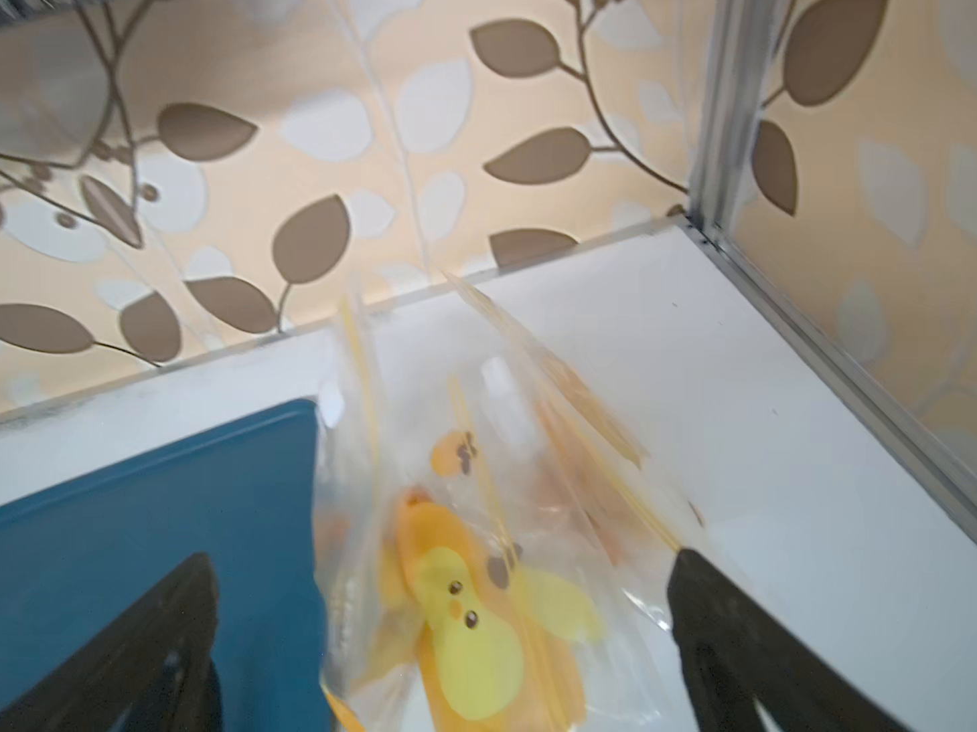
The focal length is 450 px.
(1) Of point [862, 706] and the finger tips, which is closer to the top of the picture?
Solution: the finger tips
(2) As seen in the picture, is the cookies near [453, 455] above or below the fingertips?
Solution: above
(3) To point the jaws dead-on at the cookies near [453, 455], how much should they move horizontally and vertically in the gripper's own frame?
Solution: 1.2 cm right; 15.9 cm down
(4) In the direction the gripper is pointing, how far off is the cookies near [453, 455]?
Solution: 21.4 cm
